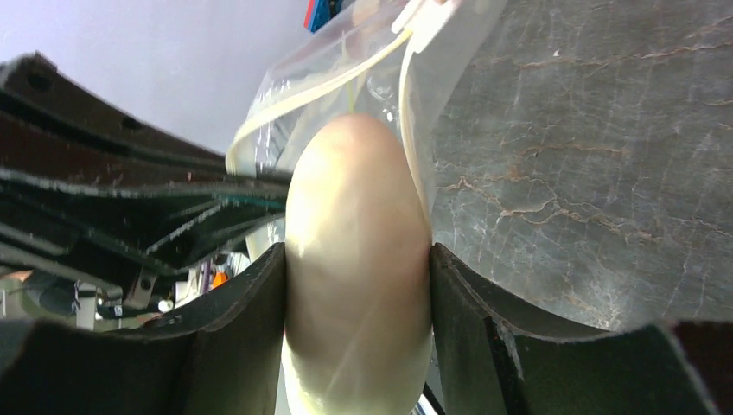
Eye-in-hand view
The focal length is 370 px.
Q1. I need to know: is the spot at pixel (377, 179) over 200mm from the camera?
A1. No

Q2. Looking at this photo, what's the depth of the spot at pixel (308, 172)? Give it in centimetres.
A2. 13.5cm

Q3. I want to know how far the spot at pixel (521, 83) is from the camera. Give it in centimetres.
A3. 24.9cm

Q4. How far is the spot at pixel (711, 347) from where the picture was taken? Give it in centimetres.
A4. 3.2cm

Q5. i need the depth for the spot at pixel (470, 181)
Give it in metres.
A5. 0.282m

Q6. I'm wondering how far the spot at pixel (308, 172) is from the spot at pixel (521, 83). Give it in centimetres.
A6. 18.4cm

